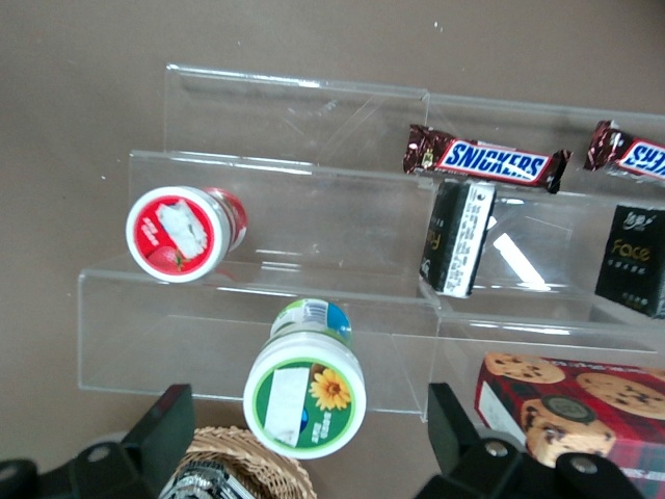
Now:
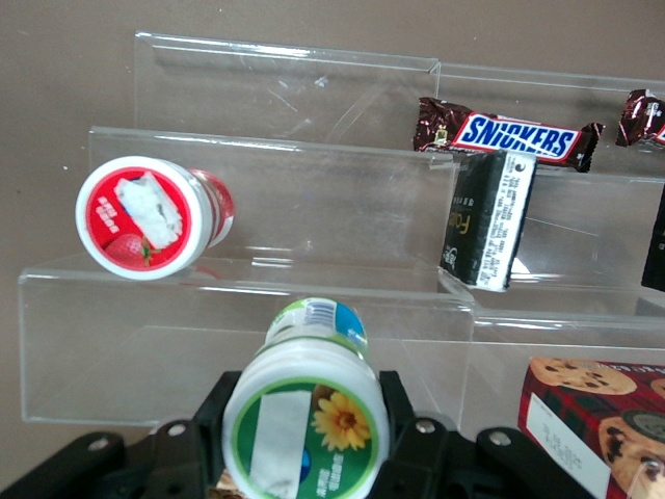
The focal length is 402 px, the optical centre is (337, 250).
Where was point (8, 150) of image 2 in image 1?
[56, 161]
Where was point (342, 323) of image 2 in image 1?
[332, 321]
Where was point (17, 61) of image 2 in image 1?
[66, 87]
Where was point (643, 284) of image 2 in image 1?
[596, 293]
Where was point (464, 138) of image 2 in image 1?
[448, 161]
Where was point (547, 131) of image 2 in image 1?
[520, 157]
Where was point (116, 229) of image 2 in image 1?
[157, 242]
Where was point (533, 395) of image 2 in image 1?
[484, 382]
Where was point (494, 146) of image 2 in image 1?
[473, 168]
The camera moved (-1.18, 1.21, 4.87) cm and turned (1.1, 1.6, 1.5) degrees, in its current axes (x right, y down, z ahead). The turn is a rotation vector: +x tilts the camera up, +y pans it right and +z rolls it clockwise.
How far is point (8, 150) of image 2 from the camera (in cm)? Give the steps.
In image 1: (56, 161)
Lens distortion: small
Corrected for the turn = (56, 161) rotated by (-1.1, -1.6, -1.5) degrees = (38, 175)
Parallax in x = 38 - 8 = 30 px
Pixels from centre = 38 - 337 = -299 px
Depth = (focal length · move right - pixels from centre · move ahead) / parallax = (402 · (-1.18) - (-299) · 4.87) / 30 = (-474.36 - (-1456.13)) / 30 = 981.77 / 30 = 32.7 cm
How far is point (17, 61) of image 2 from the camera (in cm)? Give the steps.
In image 1: (66, 87)
Lens distortion: small
Corrected for the turn = (66, 87) rotated by (-1.1, -1.6, -1.5) degrees = (47, 100)
Parallax in y = 100 - 61 = 39 px
Pixels from centre = 100 - 250 = -150 px
Depth = (focal length · move down - pixels from centre · move ahead) / parallax = (402 · 1.21 - (-150) · 4.87) / 39 = (486.42 - (-730.5)) / 39 = 1216.92 / 39 = 31.2 cm
